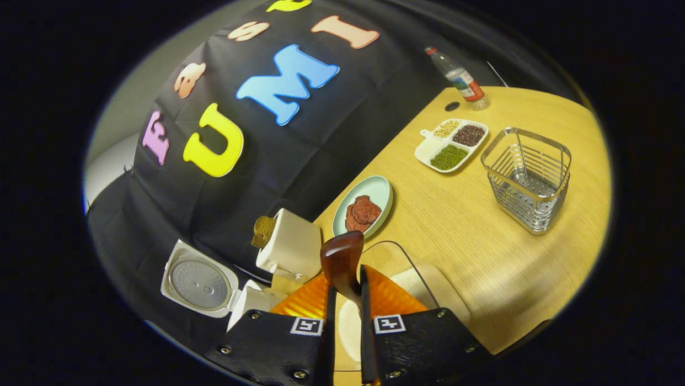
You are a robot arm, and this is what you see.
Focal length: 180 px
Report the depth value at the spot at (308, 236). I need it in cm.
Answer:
50.2
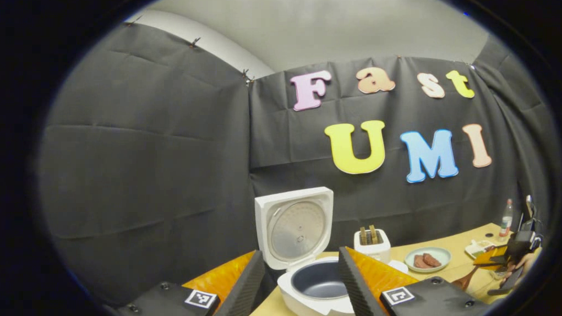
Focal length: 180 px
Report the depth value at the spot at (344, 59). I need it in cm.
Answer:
110.0
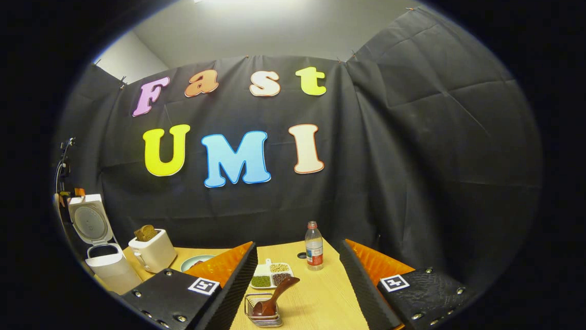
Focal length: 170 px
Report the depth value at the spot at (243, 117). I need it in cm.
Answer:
86.4
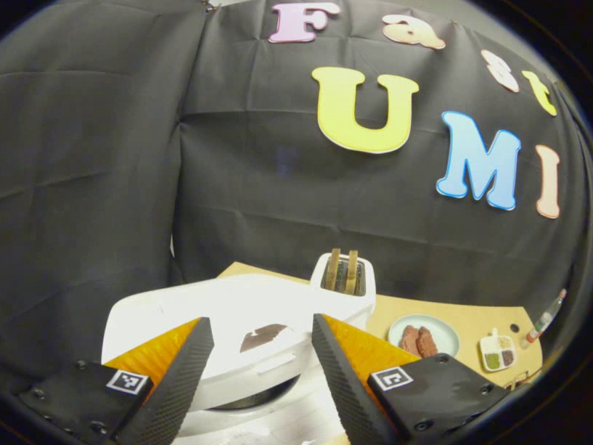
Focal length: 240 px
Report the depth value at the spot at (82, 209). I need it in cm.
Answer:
49.1
